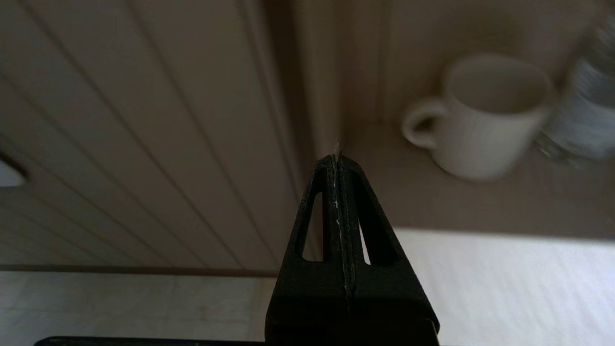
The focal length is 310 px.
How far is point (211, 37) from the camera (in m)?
0.344
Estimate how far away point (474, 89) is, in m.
0.332
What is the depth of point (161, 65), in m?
0.380
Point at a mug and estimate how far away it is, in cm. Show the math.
Position in the image: (492, 89)
Edges: (438, 164), (524, 62)
Size in pixels = √((524 − 438)² + (164 − 62)²) = 133 px
Physical size ≈ 13.5 cm
Distance = focal length × physical size / size in pixels = 310 × 13.5 / 133 = 31.5 cm
